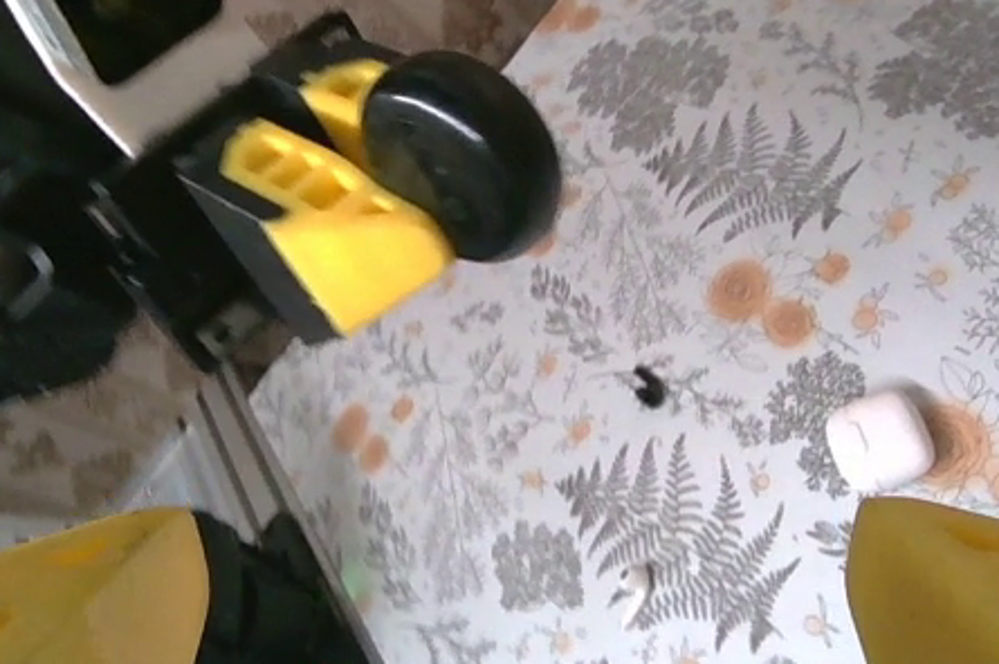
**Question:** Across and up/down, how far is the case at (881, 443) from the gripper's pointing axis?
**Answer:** Move 7 inches right and 8 inches down.

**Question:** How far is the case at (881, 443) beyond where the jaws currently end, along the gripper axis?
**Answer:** 10 inches ahead.

